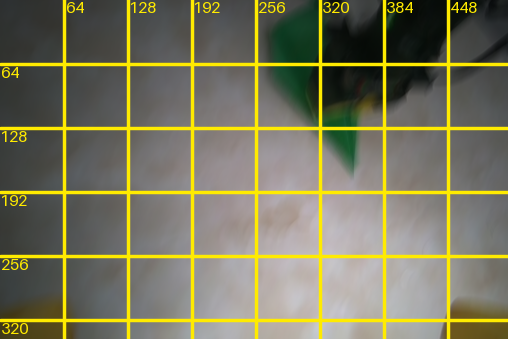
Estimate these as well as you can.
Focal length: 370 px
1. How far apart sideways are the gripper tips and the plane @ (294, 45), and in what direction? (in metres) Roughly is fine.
right 0.04 meters
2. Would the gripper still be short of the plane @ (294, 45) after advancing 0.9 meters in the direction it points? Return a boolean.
false
